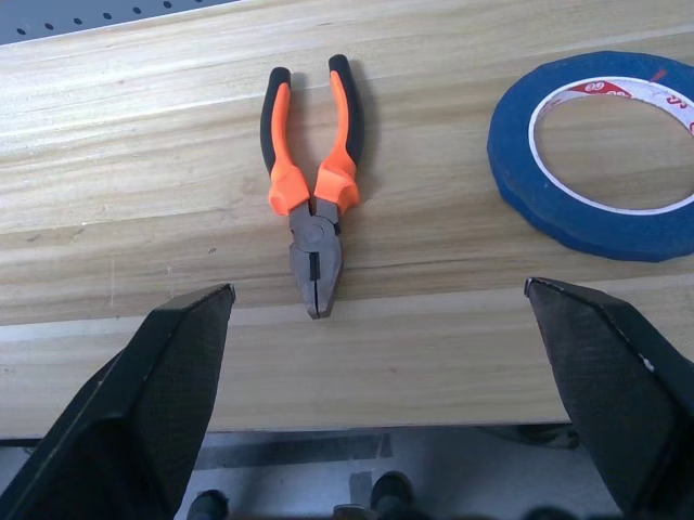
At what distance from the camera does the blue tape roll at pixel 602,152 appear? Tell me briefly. The blue tape roll at pixel 602,152 sits about 21.1 cm away.
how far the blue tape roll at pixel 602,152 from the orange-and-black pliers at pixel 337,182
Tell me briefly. Straight line: 13.3 cm.
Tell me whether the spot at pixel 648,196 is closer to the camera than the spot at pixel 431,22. yep
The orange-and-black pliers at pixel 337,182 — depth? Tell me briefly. Approximately 20.2 cm.
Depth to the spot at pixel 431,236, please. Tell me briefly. Roughly 20.5 cm from the viewpoint.
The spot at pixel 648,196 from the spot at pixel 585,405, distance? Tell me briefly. It's about 16.4 cm.
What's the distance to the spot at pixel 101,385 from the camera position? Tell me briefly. It's 6.2 cm away.
